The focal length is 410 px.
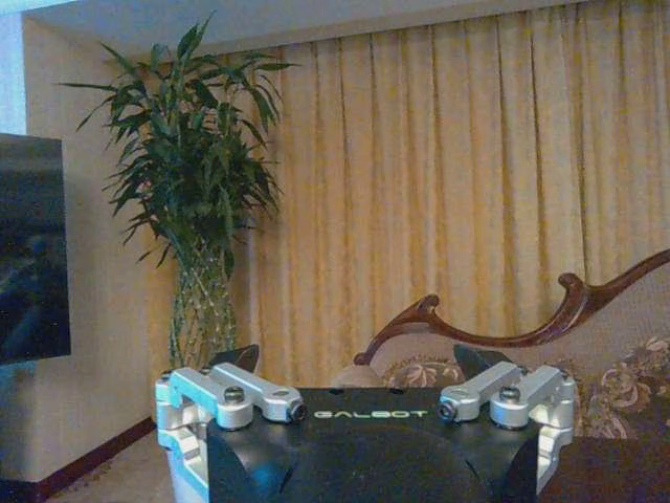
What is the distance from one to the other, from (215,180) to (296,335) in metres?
1.104

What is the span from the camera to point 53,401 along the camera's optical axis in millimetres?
2014

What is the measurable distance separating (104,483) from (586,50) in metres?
3.332

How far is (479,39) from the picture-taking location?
2234 millimetres

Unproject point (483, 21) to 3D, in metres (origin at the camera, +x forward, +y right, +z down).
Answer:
(2.230, 0.797, -1.286)

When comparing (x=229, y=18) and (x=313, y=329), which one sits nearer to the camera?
(x=229, y=18)

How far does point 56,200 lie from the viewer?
5.842 feet

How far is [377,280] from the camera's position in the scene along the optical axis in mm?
2372

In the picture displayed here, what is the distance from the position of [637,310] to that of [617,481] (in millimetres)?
1389

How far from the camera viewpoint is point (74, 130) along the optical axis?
215.8cm

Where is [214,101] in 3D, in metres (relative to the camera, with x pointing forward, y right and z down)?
(1.932, -0.579, -0.735)

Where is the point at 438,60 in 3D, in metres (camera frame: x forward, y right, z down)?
(2.281, 0.562, -1.096)

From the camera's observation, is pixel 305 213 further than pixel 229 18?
Yes

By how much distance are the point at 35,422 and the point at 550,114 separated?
116.72 inches

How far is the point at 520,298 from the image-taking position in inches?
85.40

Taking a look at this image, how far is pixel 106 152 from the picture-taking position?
2.376 metres

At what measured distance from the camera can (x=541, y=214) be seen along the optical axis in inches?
84.54

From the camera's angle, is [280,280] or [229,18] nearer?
[229,18]

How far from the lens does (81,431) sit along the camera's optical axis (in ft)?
7.089

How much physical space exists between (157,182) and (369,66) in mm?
1383

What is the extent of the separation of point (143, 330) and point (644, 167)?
3.016 metres
